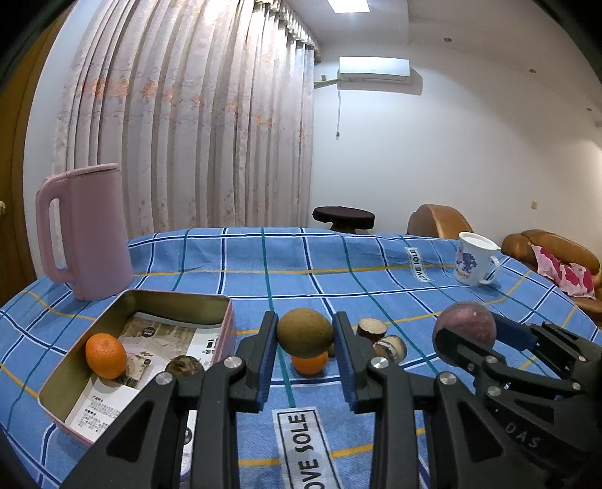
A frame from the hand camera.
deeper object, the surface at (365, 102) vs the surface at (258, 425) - The surface at (365, 102)
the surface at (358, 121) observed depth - 2.24m
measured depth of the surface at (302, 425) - 0.15m
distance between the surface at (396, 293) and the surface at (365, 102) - 2.60m
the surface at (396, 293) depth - 0.36m
